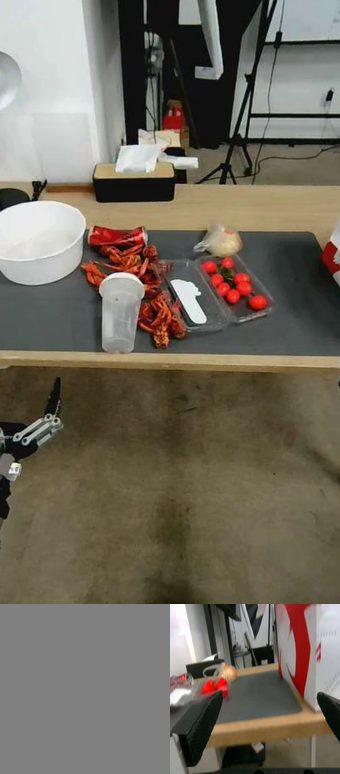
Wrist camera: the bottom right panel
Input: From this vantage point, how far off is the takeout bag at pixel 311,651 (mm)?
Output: 173 mm
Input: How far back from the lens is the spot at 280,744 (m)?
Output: 1.322 m
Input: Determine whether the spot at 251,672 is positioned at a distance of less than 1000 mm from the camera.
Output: yes
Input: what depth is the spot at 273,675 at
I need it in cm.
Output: 48.8 cm
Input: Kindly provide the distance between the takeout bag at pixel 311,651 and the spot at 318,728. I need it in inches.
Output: 3.5 in
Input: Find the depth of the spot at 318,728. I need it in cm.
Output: 16.8 cm
